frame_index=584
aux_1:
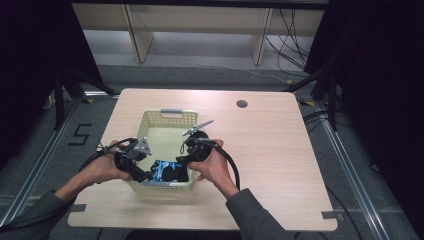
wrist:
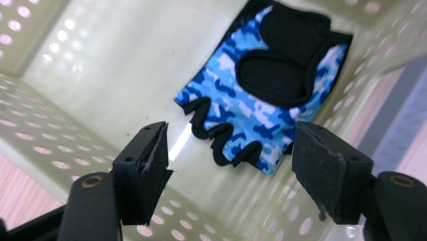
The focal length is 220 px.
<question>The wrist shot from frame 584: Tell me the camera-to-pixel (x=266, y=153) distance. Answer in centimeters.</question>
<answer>15.6 cm</answer>
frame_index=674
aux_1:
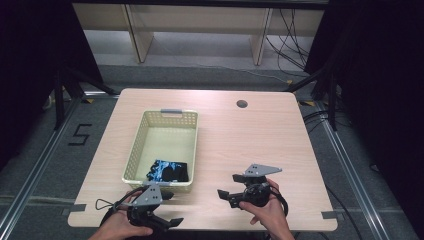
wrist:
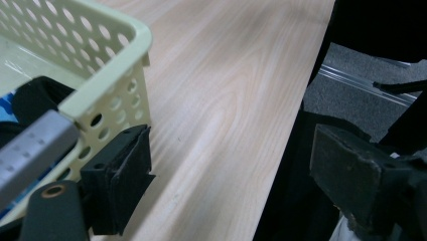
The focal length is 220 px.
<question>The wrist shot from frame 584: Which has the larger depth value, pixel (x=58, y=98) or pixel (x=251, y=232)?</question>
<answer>pixel (x=58, y=98)</answer>
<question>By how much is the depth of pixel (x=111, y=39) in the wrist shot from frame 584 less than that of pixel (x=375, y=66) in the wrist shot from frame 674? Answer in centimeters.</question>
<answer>130.7 cm</answer>
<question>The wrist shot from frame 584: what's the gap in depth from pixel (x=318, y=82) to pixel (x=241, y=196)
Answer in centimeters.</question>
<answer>2.8 cm</answer>
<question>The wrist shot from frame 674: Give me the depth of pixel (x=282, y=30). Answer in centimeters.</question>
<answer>28.0 cm</answer>
